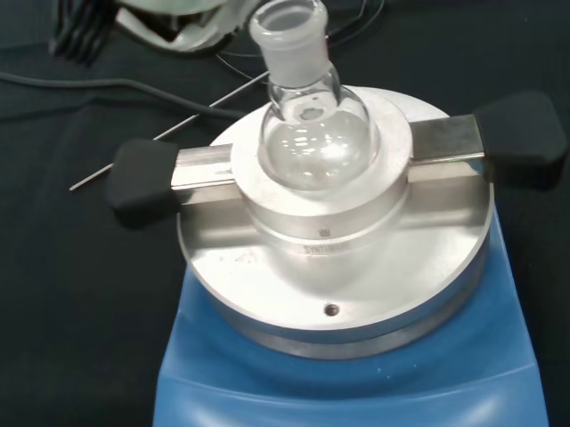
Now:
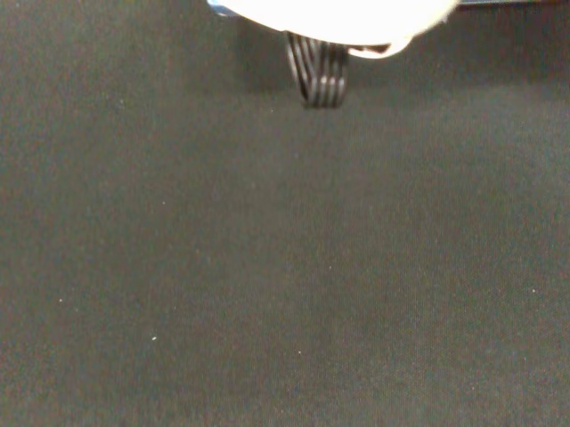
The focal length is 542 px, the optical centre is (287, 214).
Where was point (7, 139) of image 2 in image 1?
out of view
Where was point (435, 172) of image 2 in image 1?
out of view
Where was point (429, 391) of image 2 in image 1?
out of view
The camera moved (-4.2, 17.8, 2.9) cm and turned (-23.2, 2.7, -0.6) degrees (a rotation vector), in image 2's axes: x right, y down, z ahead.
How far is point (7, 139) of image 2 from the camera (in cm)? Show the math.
Same point in image 1: out of view, so can't triangulate
Estimated depth ≈ 24.3 cm
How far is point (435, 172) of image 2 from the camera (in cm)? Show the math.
Same point in image 1: out of view, so can't triangulate
Estimated depth ≈ 22.2 cm
